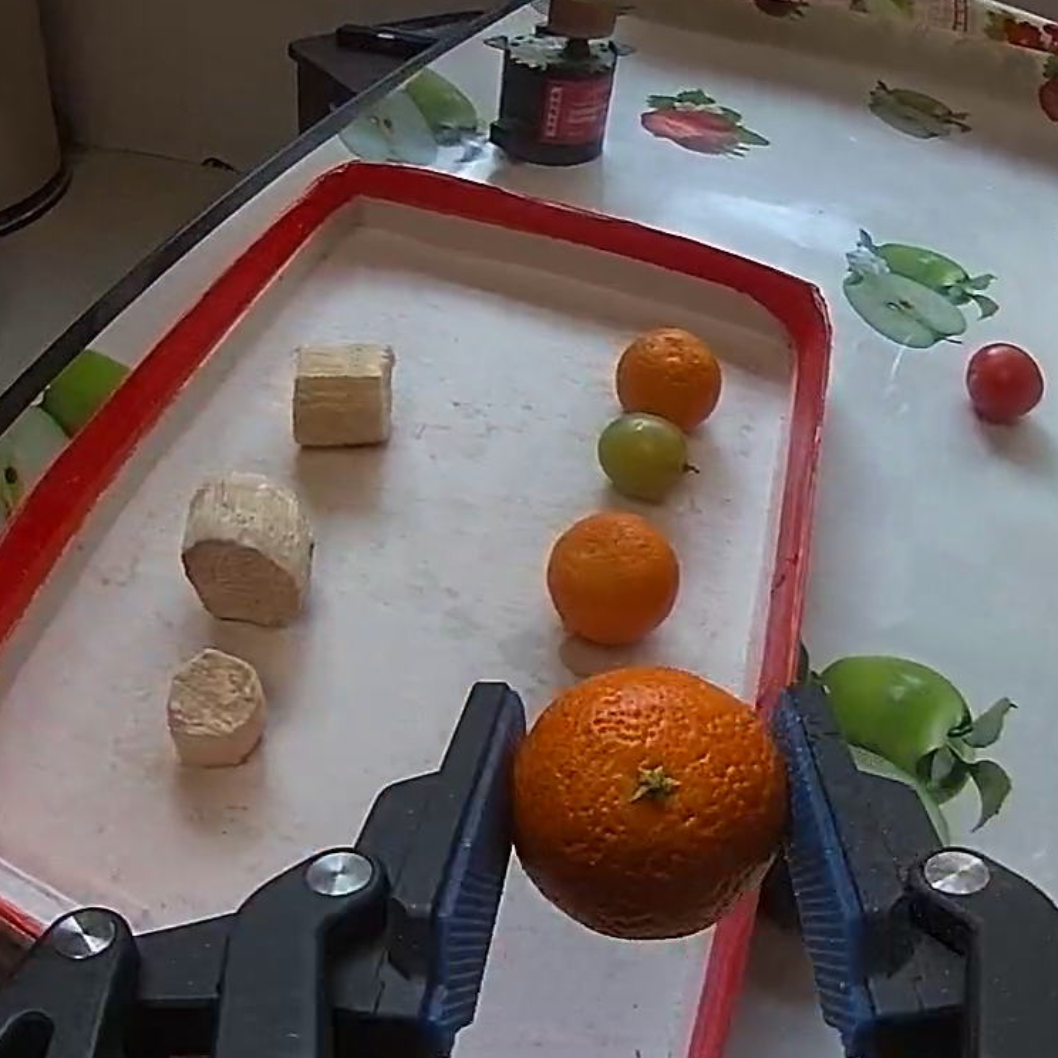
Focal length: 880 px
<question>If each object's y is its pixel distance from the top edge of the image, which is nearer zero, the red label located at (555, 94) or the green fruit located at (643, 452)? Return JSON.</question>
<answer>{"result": "the red label"}</answer>
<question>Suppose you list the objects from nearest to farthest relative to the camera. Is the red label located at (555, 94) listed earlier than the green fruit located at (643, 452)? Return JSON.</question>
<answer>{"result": "no"}</answer>
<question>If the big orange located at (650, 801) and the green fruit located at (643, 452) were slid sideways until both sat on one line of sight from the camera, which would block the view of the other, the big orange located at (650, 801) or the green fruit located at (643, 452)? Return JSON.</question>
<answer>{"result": "the big orange"}</answer>
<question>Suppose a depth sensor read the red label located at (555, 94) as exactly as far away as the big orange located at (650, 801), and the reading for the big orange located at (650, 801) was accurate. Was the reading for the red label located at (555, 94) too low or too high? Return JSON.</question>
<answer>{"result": "too low"}</answer>
